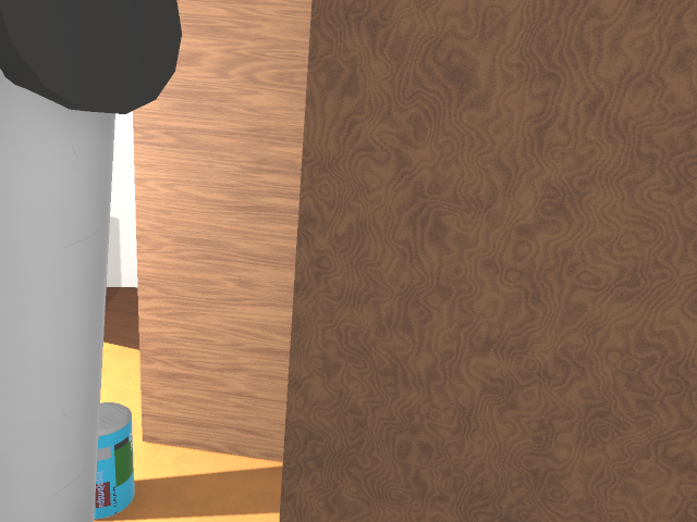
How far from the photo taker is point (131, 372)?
0.910 meters

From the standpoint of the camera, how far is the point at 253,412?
2.271 feet

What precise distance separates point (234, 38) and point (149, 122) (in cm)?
14.5

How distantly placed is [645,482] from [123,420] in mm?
539

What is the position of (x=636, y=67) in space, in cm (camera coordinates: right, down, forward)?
(11.0, -7.4, 18.8)

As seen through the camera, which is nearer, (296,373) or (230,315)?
(296,373)

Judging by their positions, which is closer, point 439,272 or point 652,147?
point 652,147

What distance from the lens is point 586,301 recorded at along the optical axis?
0.702 ft

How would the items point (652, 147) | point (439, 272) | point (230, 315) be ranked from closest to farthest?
point (652, 147), point (439, 272), point (230, 315)

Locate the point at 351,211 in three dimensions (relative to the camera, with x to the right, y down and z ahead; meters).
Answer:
(0.001, -0.024, 0.238)

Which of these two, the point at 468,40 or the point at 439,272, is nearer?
the point at 468,40

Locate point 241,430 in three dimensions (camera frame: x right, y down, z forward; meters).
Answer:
(-0.153, 0.241, 0.702)

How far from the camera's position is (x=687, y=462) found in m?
0.216

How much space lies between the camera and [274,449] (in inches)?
27.75

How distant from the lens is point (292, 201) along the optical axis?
0.606m

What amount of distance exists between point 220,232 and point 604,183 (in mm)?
502

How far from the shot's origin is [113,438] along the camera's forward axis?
56.4cm

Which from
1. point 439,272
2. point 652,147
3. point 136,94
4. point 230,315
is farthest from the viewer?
point 230,315

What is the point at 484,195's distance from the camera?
217 mm

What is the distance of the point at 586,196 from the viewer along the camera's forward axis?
0.670 ft

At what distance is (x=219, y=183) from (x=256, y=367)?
251 millimetres

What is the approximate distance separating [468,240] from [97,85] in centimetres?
19.9

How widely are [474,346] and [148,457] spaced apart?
0.623m
